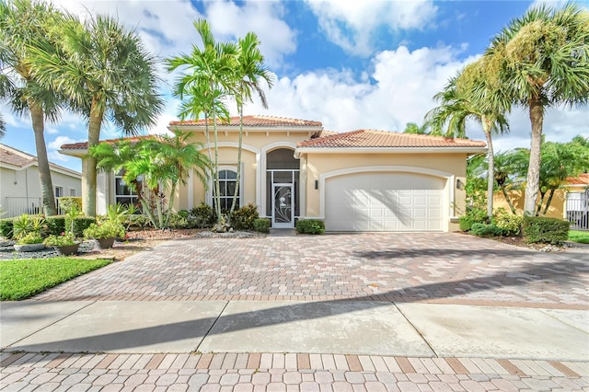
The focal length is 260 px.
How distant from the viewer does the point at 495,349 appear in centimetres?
301

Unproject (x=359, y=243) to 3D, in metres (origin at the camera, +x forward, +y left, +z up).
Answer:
(9.54, -2.35, -1.72)

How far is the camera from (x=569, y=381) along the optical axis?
255 centimetres

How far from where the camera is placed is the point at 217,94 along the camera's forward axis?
10.5m

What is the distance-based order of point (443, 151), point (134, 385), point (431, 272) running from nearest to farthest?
point (134, 385) < point (431, 272) < point (443, 151)

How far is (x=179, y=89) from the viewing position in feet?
33.6

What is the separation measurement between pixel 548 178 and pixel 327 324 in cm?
1681

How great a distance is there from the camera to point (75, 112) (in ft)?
43.4

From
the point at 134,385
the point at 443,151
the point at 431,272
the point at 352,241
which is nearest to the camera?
the point at 134,385

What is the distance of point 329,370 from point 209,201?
12.4 m

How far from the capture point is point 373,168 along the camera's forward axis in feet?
41.0

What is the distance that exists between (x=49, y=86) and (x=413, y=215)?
656 inches

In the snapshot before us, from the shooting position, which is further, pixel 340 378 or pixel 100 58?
pixel 100 58

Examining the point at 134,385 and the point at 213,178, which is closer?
the point at 134,385

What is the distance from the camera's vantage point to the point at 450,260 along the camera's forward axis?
7.11m

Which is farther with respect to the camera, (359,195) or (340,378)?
(359,195)

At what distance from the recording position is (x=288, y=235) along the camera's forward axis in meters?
11.5

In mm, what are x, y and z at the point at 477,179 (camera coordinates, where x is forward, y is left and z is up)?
(13047, -9057, 798)

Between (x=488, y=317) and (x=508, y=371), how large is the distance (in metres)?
1.26

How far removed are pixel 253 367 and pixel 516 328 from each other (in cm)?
348

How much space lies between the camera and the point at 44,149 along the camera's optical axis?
1221 centimetres

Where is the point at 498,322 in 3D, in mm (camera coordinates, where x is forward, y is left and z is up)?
(3641, -2820, -1751)

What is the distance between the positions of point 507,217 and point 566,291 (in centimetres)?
713
